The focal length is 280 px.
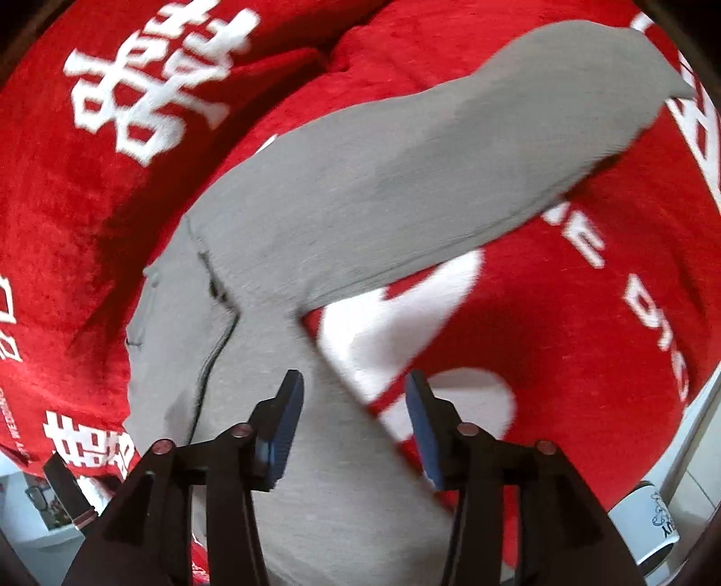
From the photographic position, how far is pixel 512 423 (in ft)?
0.422

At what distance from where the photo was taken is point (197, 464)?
6.5 centimetres

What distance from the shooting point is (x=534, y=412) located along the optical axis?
0.123 metres

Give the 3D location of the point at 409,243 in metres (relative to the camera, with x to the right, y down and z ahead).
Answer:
(0.030, -0.035, 0.149)

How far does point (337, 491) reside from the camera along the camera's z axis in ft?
0.505

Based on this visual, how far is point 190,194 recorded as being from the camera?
0.268m

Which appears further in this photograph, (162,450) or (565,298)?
(565,298)

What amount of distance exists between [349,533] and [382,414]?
0.312ft

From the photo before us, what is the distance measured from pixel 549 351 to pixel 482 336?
0.040 metres

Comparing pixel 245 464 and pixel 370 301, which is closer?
pixel 245 464

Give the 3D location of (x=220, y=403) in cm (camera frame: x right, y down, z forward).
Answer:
(-11.1, 8.0, 20.4)

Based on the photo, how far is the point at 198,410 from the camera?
22.1cm

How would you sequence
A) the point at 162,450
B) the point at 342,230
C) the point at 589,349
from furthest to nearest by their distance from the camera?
the point at 342,230 > the point at 589,349 > the point at 162,450

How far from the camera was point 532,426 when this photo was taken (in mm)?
123

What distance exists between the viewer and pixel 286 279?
0.180 meters

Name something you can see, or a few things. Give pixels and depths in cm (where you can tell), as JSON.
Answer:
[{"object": "red blanket", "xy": [586, 338], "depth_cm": 11.2}, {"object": "white mug", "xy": [648, 532]}]

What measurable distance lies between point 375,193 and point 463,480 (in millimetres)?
152

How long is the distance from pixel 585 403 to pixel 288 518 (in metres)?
0.220
